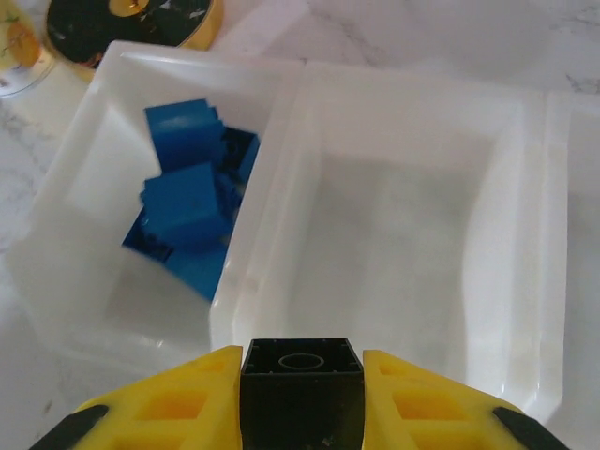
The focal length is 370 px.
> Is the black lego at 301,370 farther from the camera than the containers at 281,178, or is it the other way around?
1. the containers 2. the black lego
1
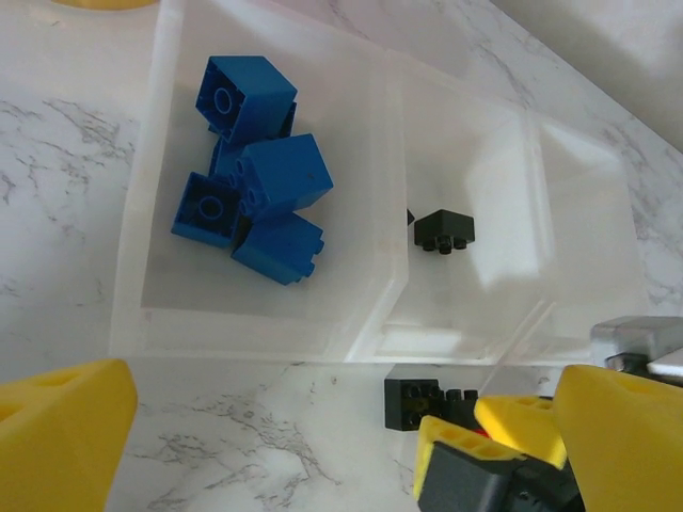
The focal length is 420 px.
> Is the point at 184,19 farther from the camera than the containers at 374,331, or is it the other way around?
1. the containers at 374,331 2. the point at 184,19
1
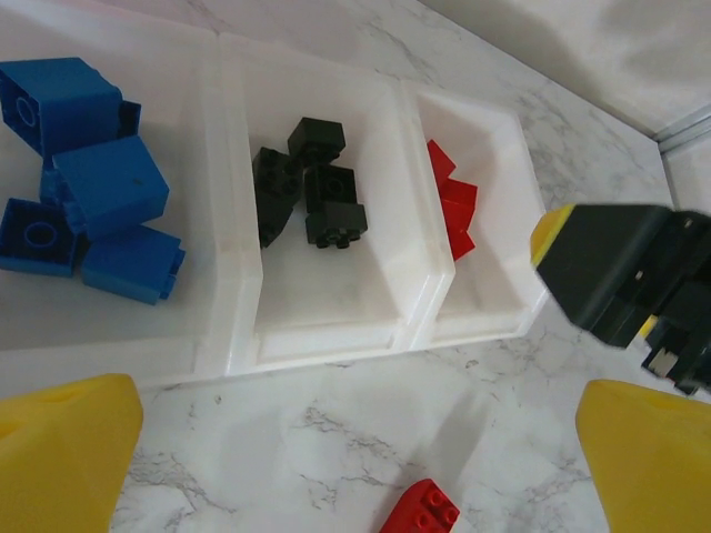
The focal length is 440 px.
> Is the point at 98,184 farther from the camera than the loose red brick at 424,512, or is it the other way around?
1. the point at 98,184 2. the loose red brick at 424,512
2
